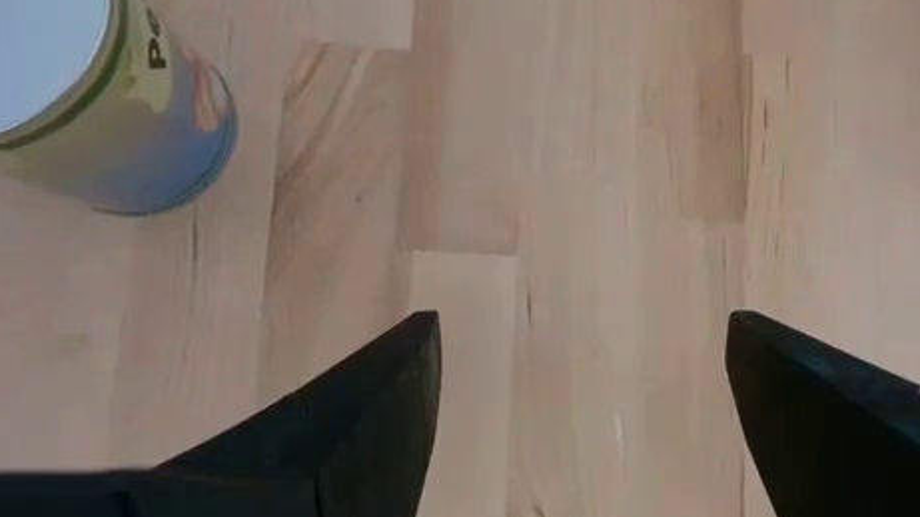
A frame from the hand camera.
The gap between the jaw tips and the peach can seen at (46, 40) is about 0.14 m.
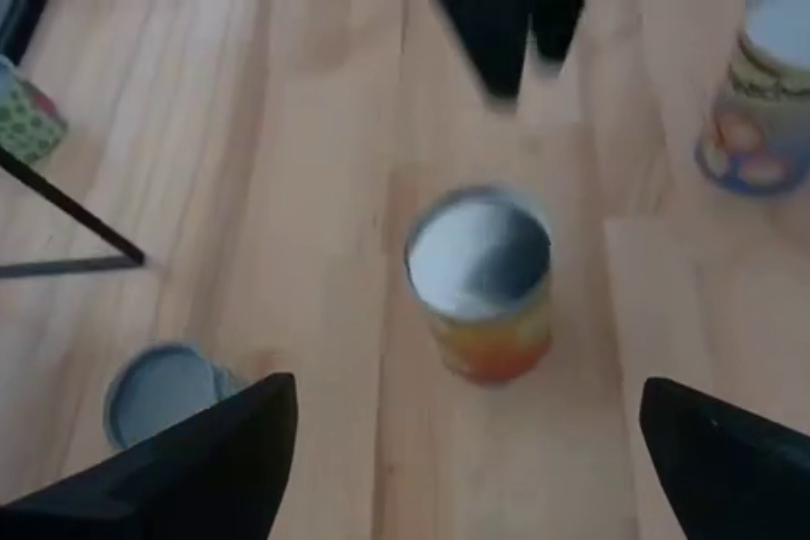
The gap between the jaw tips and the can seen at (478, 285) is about 0.13 m.
